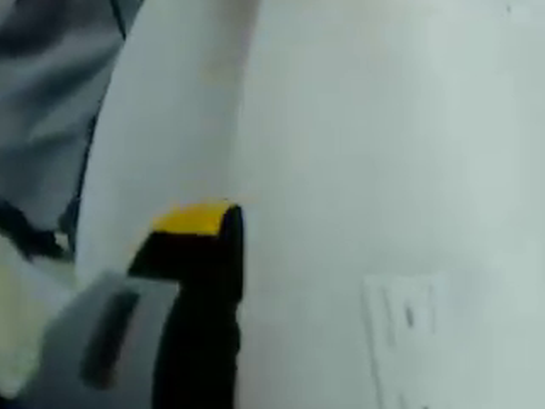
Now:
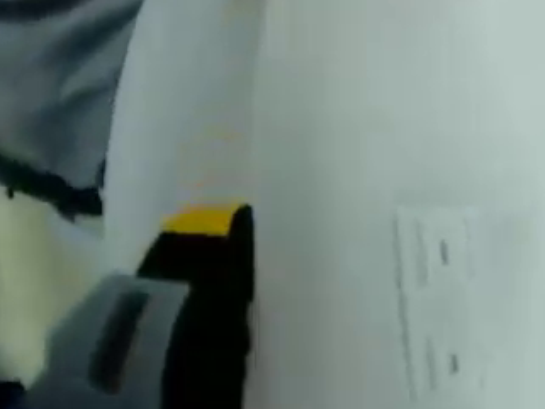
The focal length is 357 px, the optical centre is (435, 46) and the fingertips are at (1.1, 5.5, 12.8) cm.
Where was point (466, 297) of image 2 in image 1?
[433, 356]
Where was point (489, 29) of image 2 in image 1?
[448, 114]
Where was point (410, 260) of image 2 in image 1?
[378, 324]
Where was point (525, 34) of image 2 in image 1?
[481, 120]
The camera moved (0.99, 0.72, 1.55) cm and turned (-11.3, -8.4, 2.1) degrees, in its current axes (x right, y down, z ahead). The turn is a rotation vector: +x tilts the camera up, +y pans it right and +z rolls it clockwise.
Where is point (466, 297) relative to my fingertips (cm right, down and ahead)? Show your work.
Match in image 1: (433, 356)
Lens distortion: too large to triangulate
Depth: about 13.5 cm
Right of the camera: about 1.5 cm
Down from the camera: about 11.6 cm
From the fingertips = (right, down, depth) - fingertips = (1.5, 11.6, 13.5) - (1.1, 5.5, 12.8) = (0.4, 6.1, 0.7) cm
If I closed now, would that point be between the fingertips? no
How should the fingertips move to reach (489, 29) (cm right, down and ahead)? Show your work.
Match in image 1: (448, 114)
Lens distortion: small
With the camera's turn undone = (448, 114) rotated by (11.3, 8.4, -2.1) degrees = (502, 42)
Parallax in x = 502 - 489 = 13 px
Pixels from centre = 502 - 435 = 67 px
Depth = (focal length * move right - pixels from centre * move ahead) / parallax = (357 * 0.99 - 67 * 1.55) / 13 = (353.43 - 103.85) / 13 = 249.58 / 13 = 19.2 cm
Right of the camera = (x - centre x) * depth / focal length = (489 - 435) * 19.2 / 357 = 2.9 cm
Down from the camera = (y - centre y) * depth / focal length = (29 - 46) * 19.2 / 357 = -0.9 cm
From the fingertips = (right, down, depth) - fingertips = (2.9, -0.9, 19.2) - (1.1, 5.5, 12.8) = (1.8, -6.4, 6.4) cm
If I closed now, would that point be between the fingertips? no
